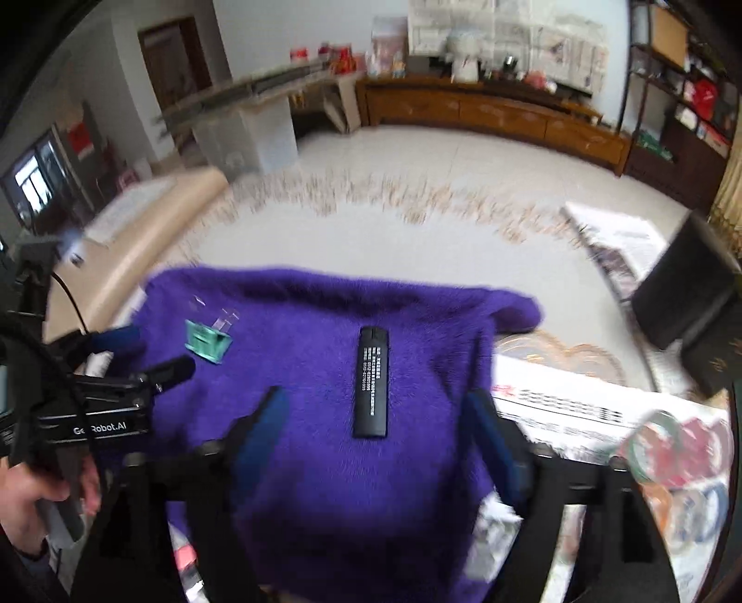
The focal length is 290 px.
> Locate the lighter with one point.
(371,383)
